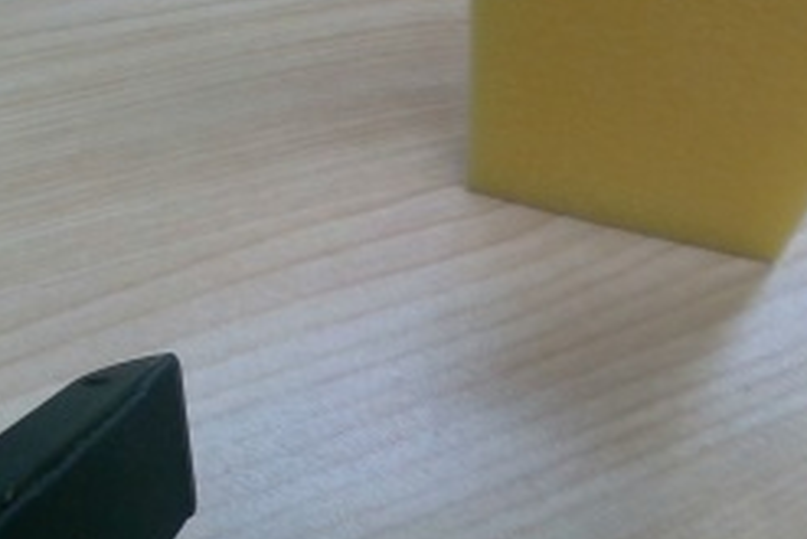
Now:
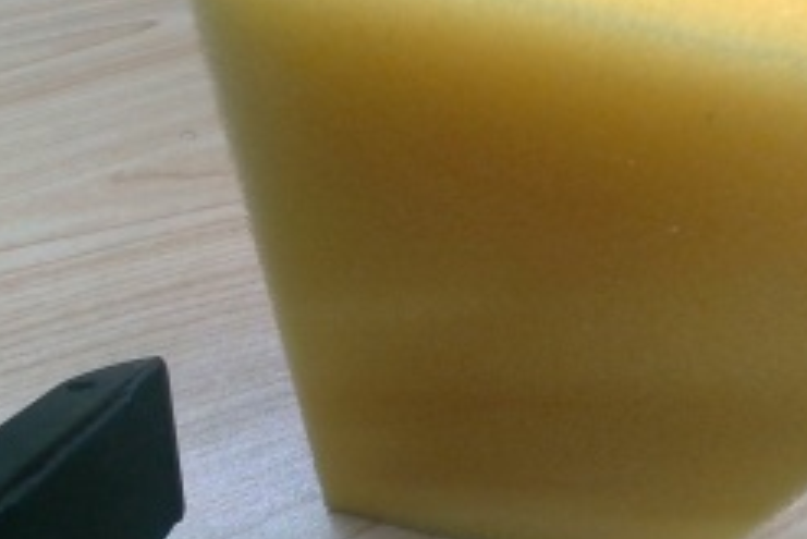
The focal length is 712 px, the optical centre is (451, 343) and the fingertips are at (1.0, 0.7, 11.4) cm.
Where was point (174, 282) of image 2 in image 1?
[336, 33]
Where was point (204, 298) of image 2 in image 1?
[359, 46]
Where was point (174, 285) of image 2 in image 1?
[336, 35]
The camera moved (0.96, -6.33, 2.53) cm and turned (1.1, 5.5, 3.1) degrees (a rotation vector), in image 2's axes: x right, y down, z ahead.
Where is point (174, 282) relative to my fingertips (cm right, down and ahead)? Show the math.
In image 1: (336, 33)
Lens distortion: small
With the camera's turn undone = (336, 33) rotated by (-1.1, -5.5, -3.1) degrees = (249, 51)
Parallax in y = 51 - 282 = -231 px
Pixels from centre = 51 - 343 = -292 px
Depth = (focal length * move down - pixels from centre * move ahead) / parallax = (712 * (-6.33) - (-292) * 2.53) / (-231) = (-4506.96 - (-738.76)) / (-231) = -3768.2 / (-231) = 16.3 cm
Right of the camera = (x - centre x) * depth / focal length = (174 - 451) * 16.3 / 712 = -6.3 cm
Down from the camera = (y - centre y) * depth / focal length = (282 - 343) * 16.3 / 712 = -1.4 cm
Offset = (right, down, depth) - fingertips = (-6.3, -1.4, 16.3) - (1.0, 0.7, 11.4) = (-7.3, -2.1, 4.9) cm
Between the fingers? no
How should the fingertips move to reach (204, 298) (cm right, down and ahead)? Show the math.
In image 1: (359, 46)
Lens distortion: small
With the camera's turn undone = (359, 46) rotated by (-1.1, -5.5, -3.1) degrees = (274, 64)
Parallax in y = 64 - 298 = -234 px
Pixels from centre = 64 - 343 = -279 px
Depth = (focal length * move down - pixels from centre * move ahead) / parallax = (712 * (-6.33) - (-279) * 2.53) / (-234) = (-4506.96 - (-705.87)) / (-234) = -3801.09 / (-234) = 16.2 cm
Right of the camera = (x - centre x) * depth / focal length = (204 - 451) * 16.2 / 712 = -5.6 cm
Down from the camera = (y - centre y) * depth / focal length = (298 - 343) * 16.2 / 712 = -1.0 cm
Offset = (right, down, depth) - fingertips = (-5.6, -1.0, 16.2) - (1.0, 0.7, 11.4) = (-6.6, -1.7, 4.8) cm
Between the fingers? no
